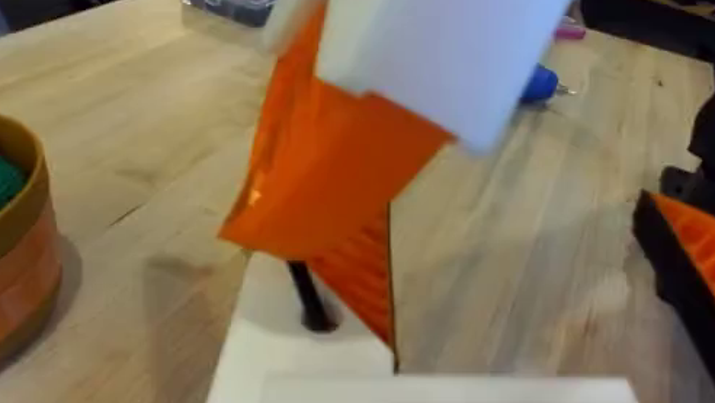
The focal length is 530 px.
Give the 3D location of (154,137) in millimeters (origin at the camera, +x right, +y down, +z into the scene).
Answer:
(-181, -58, 486)

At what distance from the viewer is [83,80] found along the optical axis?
54.7 centimetres

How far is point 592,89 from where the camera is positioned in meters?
0.675

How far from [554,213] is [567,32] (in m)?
0.464

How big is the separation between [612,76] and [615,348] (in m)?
0.486

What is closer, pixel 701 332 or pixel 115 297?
pixel 701 332

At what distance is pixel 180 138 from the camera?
1.602 feet

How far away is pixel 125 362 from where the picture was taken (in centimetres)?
31.3

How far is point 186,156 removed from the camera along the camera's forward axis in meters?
0.470

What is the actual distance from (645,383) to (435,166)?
0.252 metres

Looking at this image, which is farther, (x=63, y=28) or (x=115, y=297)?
(x=63, y=28)

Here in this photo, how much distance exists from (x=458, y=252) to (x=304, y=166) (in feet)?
1.098

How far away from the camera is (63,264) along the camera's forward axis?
14.33 inches

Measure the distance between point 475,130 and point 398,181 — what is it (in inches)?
0.66

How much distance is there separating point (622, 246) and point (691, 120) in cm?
31.0

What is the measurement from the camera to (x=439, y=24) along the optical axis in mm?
75

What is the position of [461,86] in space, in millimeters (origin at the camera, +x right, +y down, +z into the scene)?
(16, -17, 79)

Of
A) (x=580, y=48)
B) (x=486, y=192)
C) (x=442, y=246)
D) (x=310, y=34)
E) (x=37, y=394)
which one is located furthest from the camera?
(x=580, y=48)

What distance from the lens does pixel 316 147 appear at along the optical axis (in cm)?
9.0

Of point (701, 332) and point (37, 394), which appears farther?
point (37, 394)

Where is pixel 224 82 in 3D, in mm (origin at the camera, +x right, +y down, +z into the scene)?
(-143, -129, 578)

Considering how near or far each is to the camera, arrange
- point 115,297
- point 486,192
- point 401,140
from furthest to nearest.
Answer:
point 486,192, point 115,297, point 401,140

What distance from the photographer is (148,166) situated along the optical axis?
0.454 metres
